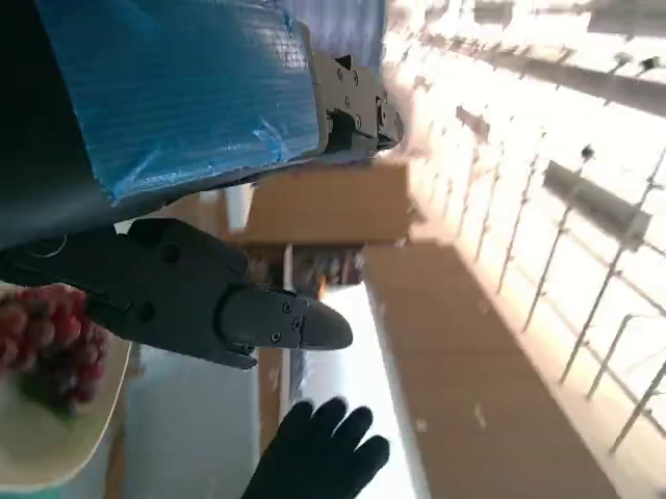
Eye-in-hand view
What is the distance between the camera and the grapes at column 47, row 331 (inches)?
I'd say 11.1 inches.

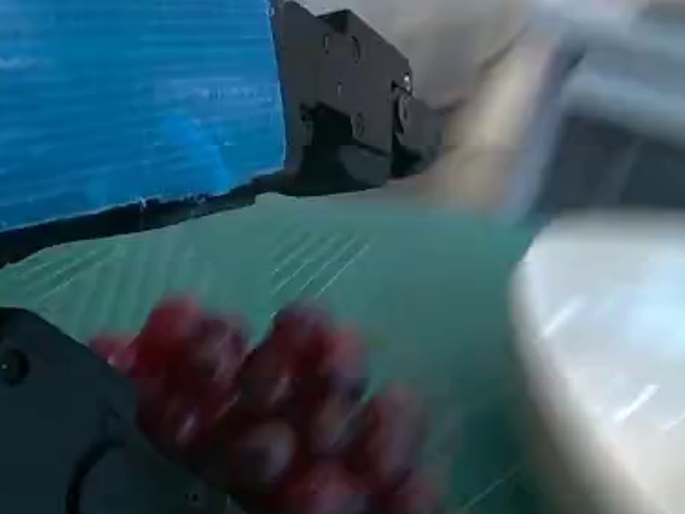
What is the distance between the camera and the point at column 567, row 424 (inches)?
I'd say 8.0 inches.

